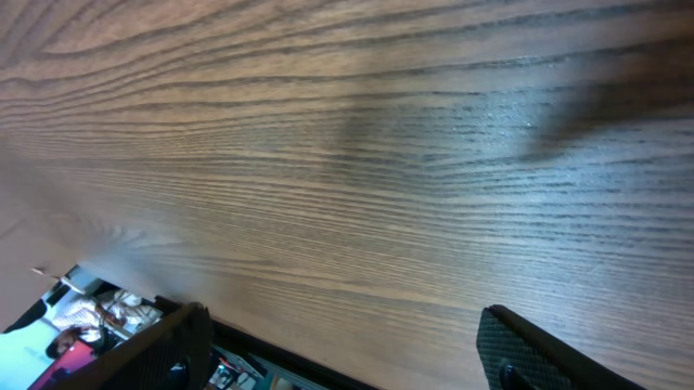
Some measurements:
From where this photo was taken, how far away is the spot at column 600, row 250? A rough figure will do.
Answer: About 11 cm
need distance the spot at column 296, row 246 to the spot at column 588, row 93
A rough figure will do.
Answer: About 16 cm
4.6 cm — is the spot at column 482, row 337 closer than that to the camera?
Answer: No
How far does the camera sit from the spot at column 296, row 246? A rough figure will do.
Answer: About 21 cm
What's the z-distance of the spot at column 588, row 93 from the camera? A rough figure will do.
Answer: About 8 cm
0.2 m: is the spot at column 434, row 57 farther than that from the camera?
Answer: No
